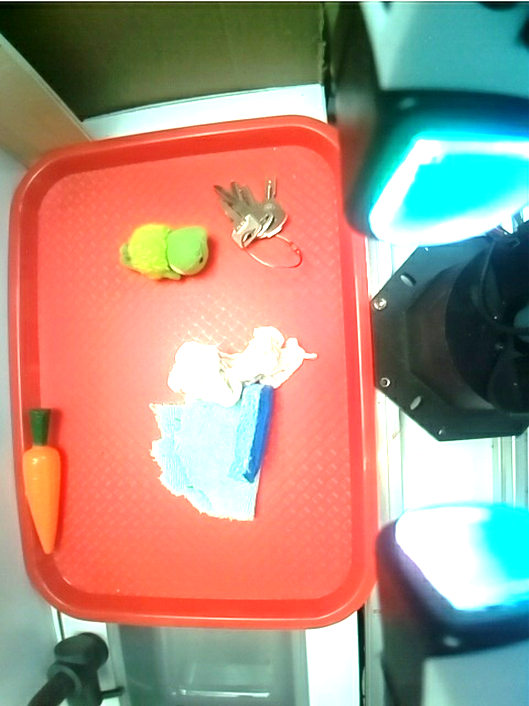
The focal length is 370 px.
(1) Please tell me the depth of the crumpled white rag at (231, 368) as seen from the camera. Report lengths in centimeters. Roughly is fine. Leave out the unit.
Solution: 27
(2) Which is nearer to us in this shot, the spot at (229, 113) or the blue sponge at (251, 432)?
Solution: blue sponge at (251, 432)
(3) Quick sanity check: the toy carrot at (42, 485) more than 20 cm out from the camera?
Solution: Yes.
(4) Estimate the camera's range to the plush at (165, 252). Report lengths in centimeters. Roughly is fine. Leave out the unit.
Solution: 27
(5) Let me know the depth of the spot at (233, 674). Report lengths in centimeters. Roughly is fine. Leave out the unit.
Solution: 30
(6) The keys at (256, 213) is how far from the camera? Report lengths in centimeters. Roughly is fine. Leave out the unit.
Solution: 29
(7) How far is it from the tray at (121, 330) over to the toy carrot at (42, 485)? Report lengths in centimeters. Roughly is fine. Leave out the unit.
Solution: 15
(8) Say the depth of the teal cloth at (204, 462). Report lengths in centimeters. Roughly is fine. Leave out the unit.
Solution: 29
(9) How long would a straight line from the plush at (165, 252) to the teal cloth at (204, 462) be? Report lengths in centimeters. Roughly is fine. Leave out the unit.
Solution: 17
